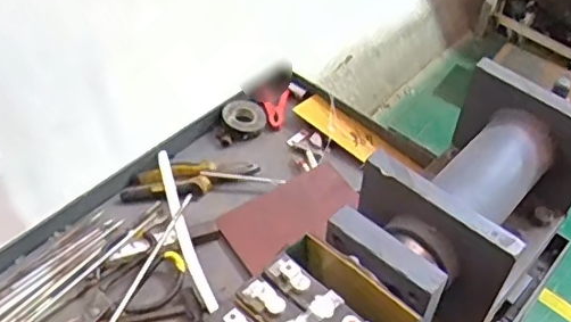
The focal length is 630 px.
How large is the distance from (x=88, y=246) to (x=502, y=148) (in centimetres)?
60.3

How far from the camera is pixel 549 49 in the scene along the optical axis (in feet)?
7.609

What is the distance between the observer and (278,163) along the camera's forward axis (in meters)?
1.061

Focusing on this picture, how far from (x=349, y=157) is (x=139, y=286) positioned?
1.324 ft

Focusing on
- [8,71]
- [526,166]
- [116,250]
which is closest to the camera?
[526,166]

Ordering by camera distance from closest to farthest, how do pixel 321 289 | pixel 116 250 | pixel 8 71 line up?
pixel 321 289, pixel 116 250, pixel 8 71

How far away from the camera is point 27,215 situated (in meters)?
1.466

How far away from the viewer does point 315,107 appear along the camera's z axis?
3.663ft

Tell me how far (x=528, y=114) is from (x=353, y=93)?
1.374 meters

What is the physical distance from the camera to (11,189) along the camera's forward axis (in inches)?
55.75

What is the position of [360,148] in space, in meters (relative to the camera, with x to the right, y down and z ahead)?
(0.131, -0.022, 1.096)

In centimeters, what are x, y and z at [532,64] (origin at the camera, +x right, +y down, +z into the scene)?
(83.9, -32.8, 208.8)

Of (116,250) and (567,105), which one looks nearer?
(567,105)

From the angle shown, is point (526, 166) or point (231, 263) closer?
point (526, 166)

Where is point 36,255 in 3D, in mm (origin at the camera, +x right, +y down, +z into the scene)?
(-358, 137, 944)

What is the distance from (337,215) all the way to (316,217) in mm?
393

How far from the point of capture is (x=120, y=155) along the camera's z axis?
5.390ft

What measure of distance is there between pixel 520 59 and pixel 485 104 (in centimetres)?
133.6

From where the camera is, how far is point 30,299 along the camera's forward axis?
880 millimetres

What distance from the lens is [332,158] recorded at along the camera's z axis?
1.058 meters

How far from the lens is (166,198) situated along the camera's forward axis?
100.1 centimetres

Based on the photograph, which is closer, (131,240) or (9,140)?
(131,240)

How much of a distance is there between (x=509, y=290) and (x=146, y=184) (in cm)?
57.9
